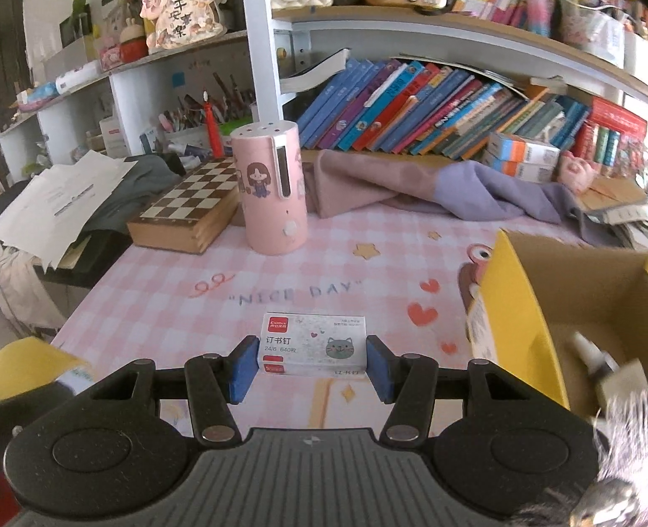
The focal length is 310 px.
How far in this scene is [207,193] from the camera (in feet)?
1.56

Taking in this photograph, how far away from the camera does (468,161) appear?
473 mm

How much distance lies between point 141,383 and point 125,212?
511mm

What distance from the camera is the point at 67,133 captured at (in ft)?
2.39

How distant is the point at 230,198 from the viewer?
47.9cm

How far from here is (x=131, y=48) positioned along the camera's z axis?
47.3cm

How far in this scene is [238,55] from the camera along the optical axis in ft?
2.22

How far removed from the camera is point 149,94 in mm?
668

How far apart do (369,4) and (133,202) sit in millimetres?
530

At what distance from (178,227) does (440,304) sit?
0.35 metres

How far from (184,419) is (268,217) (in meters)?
0.25

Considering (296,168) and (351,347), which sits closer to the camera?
(351,347)

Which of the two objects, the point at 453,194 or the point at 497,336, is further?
the point at 453,194

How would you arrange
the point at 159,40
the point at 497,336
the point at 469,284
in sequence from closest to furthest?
the point at 497,336 → the point at 469,284 → the point at 159,40

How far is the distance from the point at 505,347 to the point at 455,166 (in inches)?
13.58

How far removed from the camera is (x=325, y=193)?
0.48 meters

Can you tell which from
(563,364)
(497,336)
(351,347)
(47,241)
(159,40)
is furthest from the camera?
(47,241)

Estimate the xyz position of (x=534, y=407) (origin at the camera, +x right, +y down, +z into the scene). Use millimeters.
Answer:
(52, 34, 58)

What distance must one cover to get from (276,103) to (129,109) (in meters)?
0.45

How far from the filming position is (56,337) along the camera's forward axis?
303 mm

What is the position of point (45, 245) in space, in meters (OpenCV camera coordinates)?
(-0.547, -0.039, 0.437)

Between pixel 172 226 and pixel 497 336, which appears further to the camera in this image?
pixel 172 226

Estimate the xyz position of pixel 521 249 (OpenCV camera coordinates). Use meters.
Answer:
(0.181, -0.013, 0.245)
